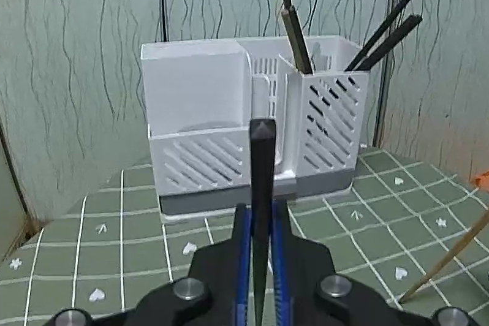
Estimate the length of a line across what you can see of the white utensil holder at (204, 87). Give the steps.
True span ≈ 23.8 cm
Edges: (148, 131), (365, 111)
Span in the image = √((365 − 148)² + (131 − 111)²) = 218 px
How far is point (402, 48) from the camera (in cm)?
72.4
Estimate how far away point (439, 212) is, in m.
0.424
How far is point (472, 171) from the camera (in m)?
0.876
